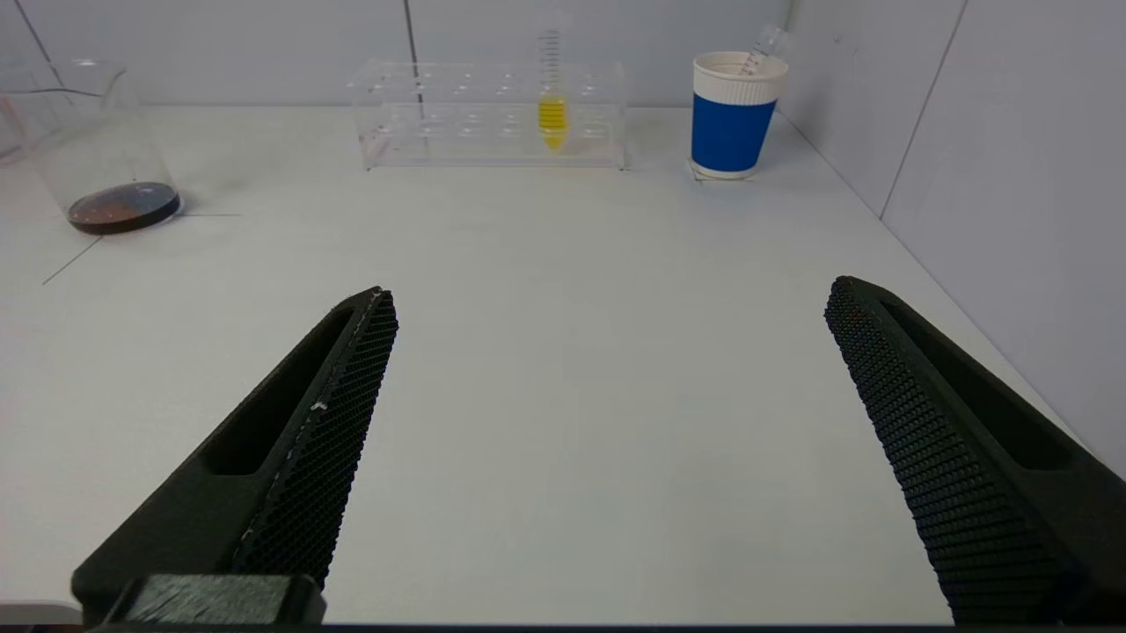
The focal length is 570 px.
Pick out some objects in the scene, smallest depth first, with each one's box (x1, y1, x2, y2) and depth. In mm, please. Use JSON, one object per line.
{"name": "clear plastic cup", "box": [0, 60, 182, 235], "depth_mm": 379}
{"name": "blue paper cup", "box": [691, 52, 788, 179], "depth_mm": 461}

